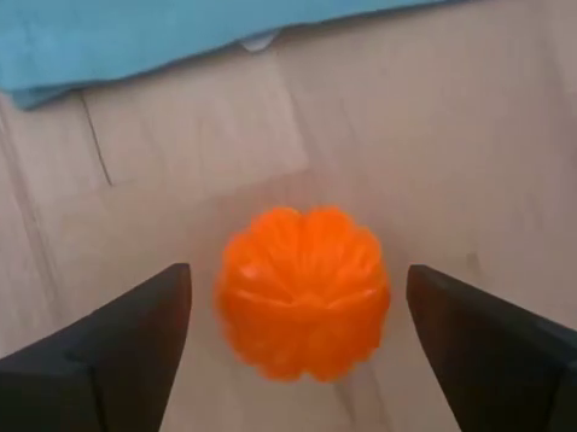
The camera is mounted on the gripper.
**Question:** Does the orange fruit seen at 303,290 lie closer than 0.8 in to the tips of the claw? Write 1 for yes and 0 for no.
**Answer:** 1

